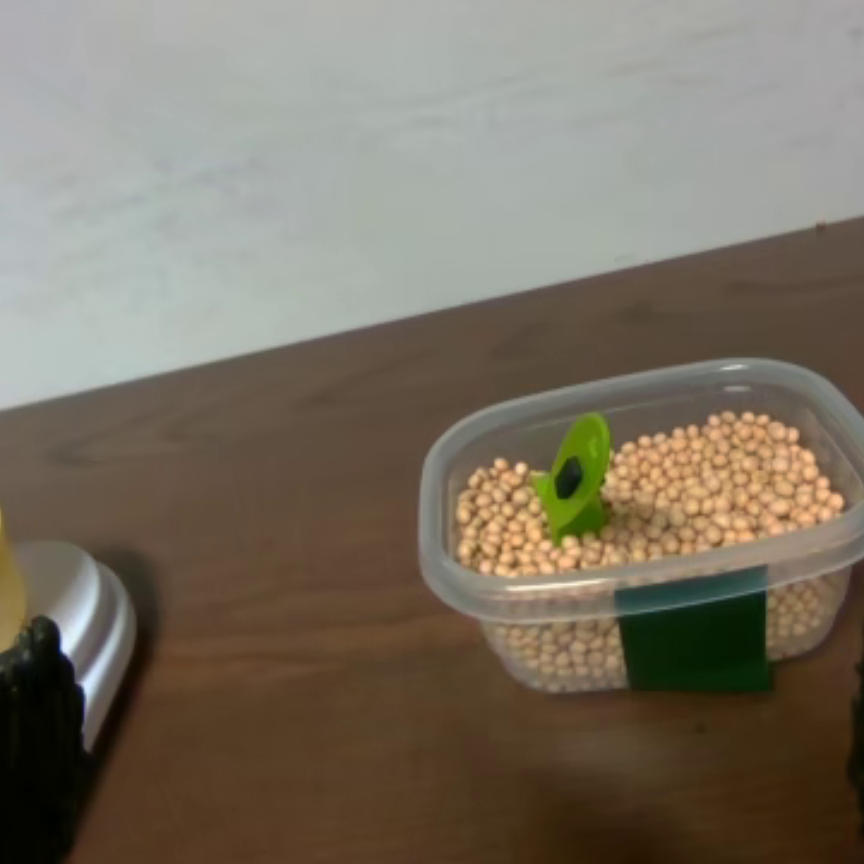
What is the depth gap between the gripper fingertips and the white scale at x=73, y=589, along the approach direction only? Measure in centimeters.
21.8 centimeters along the approach axis.

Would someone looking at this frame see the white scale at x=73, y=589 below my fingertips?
No.

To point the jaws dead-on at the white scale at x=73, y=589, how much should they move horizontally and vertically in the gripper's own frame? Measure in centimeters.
Move the gripper 17.5 centimeters to the left and 14.3 centimeters down.

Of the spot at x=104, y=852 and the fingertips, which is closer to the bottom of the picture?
The spot at x=104, y=852 is closer to the bottom edge than the fingertips.

